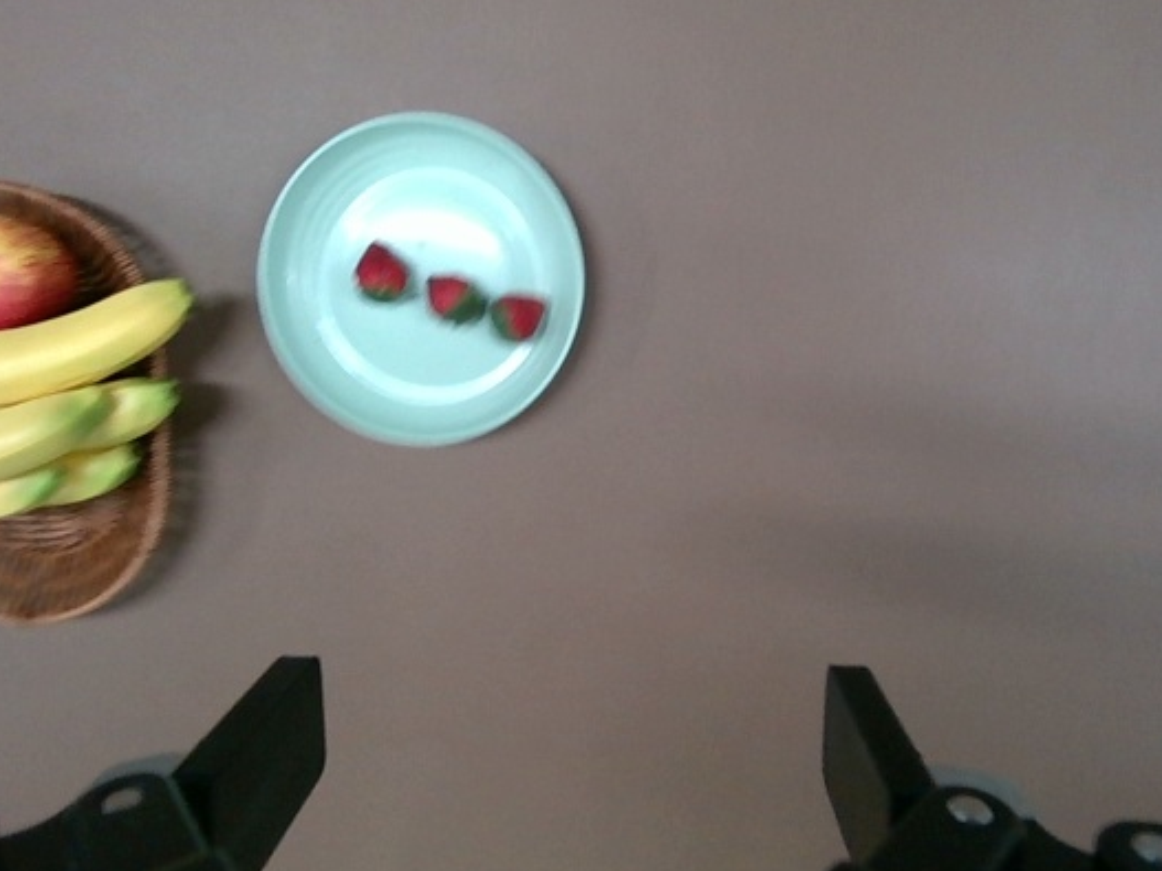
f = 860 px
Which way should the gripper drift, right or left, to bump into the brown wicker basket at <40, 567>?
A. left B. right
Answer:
A.
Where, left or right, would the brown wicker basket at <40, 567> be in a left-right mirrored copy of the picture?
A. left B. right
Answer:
B.
